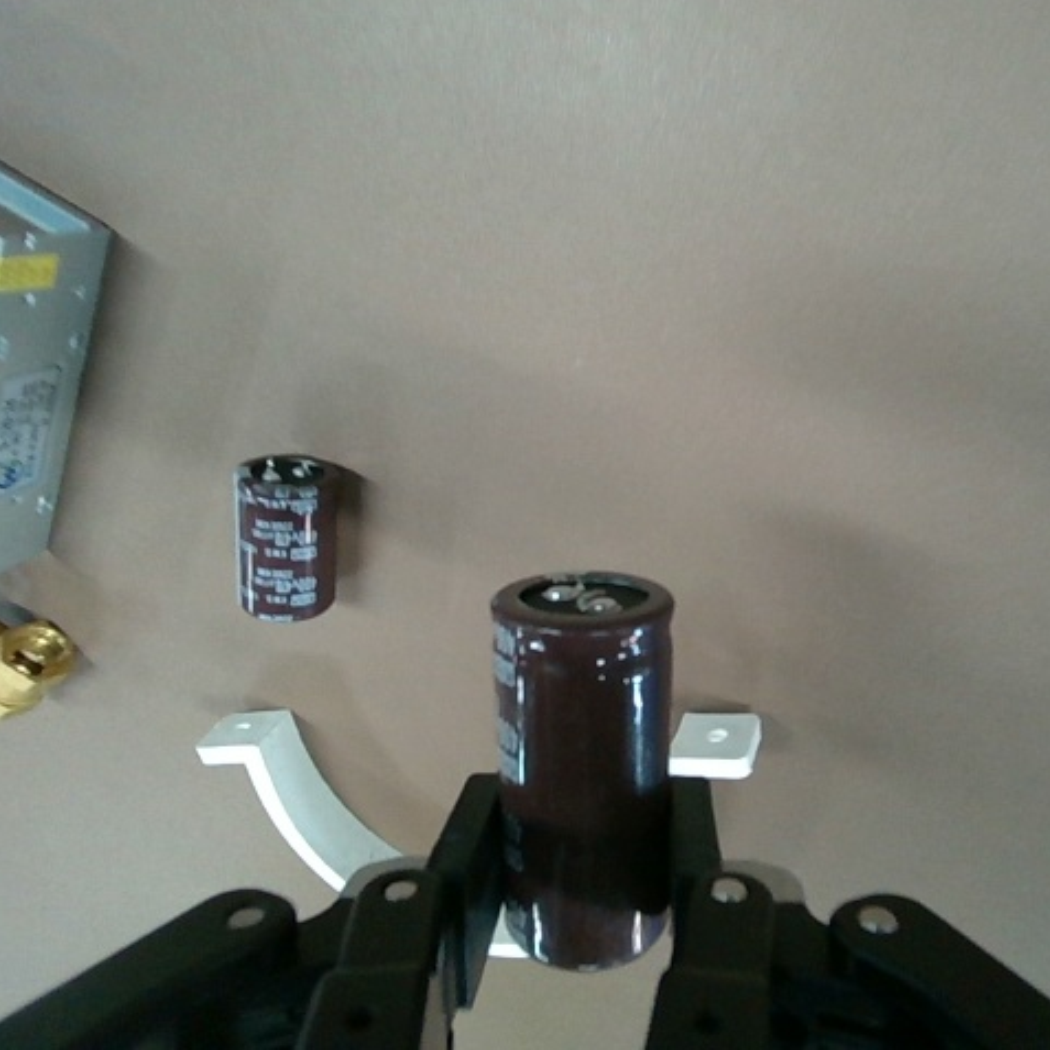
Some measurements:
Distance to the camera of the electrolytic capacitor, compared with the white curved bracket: closer.
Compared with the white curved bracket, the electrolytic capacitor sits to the right in the photo.
